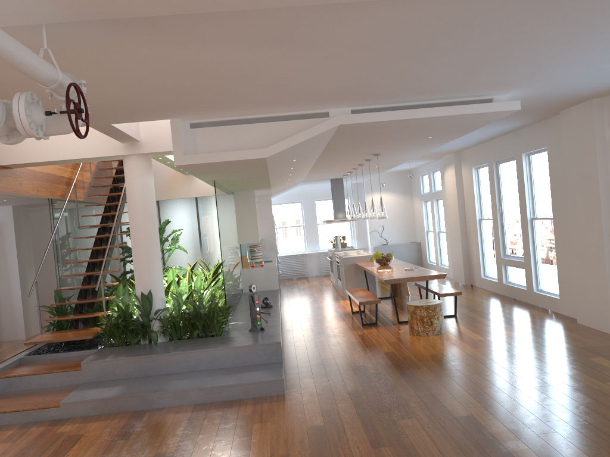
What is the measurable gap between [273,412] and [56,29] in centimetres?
337

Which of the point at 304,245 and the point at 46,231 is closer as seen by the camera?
the point at 46,231

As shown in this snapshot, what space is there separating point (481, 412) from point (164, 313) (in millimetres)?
3738

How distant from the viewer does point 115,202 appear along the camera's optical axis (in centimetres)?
875

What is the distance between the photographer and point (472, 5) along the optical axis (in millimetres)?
2831

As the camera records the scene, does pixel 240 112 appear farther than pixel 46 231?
No

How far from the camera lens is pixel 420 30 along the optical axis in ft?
10.4

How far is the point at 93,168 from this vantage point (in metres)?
9.20

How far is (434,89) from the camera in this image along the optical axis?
15.7 feet

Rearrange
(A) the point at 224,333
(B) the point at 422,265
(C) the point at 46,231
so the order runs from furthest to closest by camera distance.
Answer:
(B) the point at 422,265 → (C) the point at 46,231 → (A) the point at 224,333

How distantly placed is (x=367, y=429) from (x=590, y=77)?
12.3 feet

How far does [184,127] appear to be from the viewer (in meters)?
5.16

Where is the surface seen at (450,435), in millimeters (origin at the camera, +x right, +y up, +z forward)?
(1047, -1488, 3798)

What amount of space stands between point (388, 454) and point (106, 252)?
4.63 meters

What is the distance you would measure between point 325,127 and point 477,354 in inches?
116

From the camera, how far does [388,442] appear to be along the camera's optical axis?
3.77 m

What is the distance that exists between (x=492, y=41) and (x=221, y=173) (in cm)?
353

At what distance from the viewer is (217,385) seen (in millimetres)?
4987

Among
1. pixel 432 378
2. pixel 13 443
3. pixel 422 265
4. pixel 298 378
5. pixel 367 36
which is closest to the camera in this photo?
pixel 367 36

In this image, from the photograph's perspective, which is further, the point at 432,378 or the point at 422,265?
the point at 422,265

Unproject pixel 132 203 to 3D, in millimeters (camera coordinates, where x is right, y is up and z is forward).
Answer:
(-2005, 294, 6143)

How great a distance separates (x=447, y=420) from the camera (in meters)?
4.05

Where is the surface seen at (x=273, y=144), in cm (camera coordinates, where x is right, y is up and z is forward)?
(-31, 82, 521)
